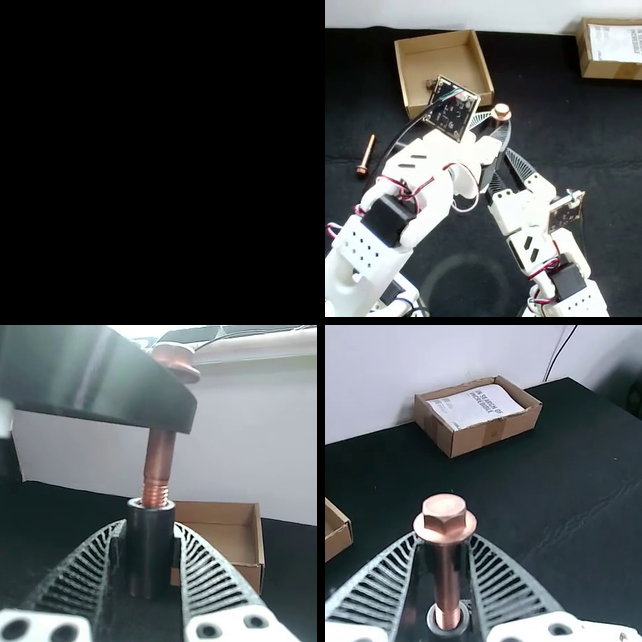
camera range to the bolt at (445, 520) (inches):
4.4
camera range to point (428, 451) (inches):
19.2
camera range to point (489, 418) (inches):
19.4
camera range to point (398, 482) (inches):
17.0
camera range to point (533, 456) (inches):
21.0
camera range to point (411, 491) (inches):
16.7
camera range to point (451, 570) (inches):
4.8
